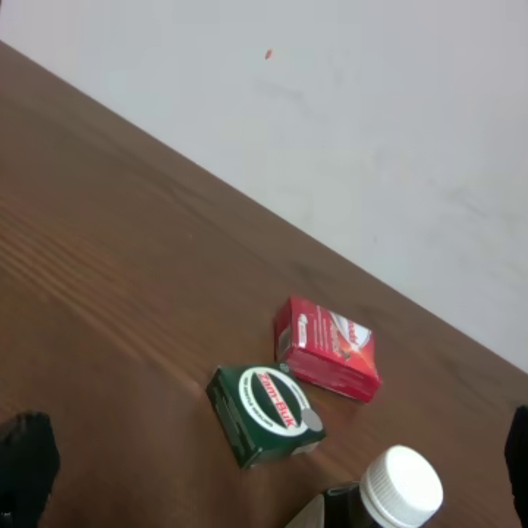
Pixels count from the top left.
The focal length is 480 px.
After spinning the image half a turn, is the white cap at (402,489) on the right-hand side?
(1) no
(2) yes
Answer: 1
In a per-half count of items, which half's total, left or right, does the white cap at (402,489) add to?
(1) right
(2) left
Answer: 1
